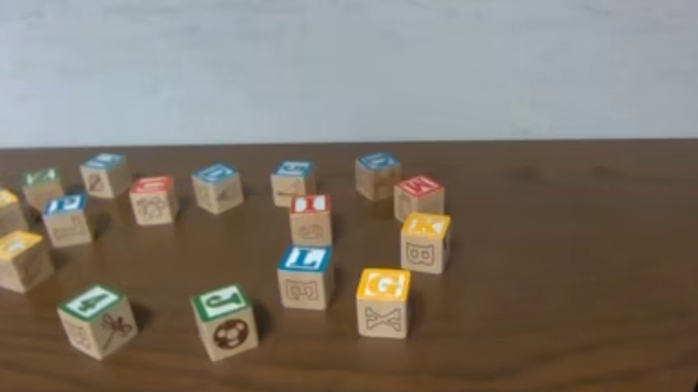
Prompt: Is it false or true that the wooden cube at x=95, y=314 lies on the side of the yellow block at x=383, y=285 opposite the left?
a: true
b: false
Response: b

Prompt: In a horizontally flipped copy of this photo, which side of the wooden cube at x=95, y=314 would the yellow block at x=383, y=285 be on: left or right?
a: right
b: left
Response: b

